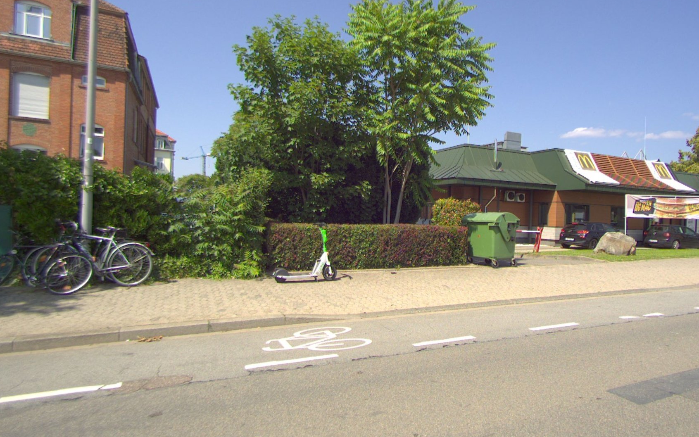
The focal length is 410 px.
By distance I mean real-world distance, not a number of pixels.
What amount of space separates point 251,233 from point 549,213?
1947 cm

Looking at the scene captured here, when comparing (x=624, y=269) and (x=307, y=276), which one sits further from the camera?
(x=624, y=269)

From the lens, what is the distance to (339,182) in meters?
11.2

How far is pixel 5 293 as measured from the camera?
6.48 meters

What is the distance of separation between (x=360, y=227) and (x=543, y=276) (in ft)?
14.6

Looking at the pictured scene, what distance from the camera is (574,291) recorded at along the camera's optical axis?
8104 mm

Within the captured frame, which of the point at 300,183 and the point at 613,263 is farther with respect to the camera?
the point at 613,263

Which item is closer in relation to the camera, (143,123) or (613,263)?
(613,263)

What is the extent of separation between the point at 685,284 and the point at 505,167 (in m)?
13.8

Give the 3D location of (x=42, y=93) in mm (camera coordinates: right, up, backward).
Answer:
(-17590, 6933, -24166)

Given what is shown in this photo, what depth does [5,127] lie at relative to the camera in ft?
77.2

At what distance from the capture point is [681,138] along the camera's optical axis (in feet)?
154

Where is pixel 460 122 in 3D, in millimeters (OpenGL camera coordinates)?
(2874, 2396, -10321)

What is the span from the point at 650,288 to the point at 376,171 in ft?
23.5

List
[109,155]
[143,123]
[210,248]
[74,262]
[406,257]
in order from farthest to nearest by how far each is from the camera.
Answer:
[143,123]
[109,155]
[406,257]
[210,248]
[74,262]

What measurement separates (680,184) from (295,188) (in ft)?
81.5

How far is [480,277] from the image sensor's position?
8976mm

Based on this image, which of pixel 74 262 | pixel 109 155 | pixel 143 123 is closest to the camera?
pixel 74 262

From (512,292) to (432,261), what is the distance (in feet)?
9.55

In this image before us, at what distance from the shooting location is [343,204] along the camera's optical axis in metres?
11.6

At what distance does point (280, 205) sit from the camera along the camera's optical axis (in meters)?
11.4

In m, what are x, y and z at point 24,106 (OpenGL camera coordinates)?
(-18.40, 6.10, -23.96)

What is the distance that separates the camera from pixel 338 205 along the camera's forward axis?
11690 millimetres
